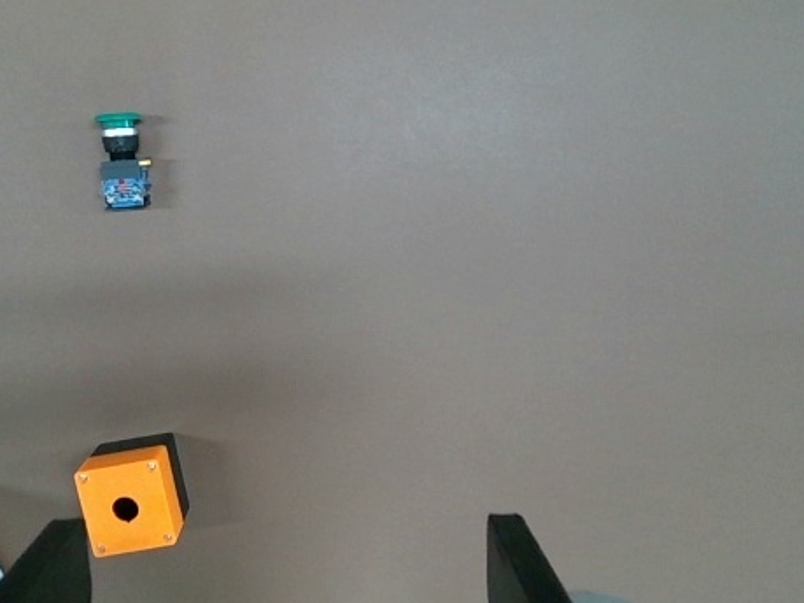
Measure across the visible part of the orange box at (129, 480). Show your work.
Real size ≈ 9.7 cm
Endpoints: (121, 440), (143, 549)
Apparent size = √((143 − 121)² + (549 − 440)²) = 111 px
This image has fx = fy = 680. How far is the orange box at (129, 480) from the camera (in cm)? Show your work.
Distance from the camera = focal length × real size / apparent size = 680 × 9.7 / 111 = 59.4 cm
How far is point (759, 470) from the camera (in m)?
0.64
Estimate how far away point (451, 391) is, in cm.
62.3
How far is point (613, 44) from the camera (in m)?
0.58
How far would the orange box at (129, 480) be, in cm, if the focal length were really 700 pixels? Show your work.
Distance from the camera = focal length × real size / apparent size = 700 × 9.7 / 111 = 61.2 cm
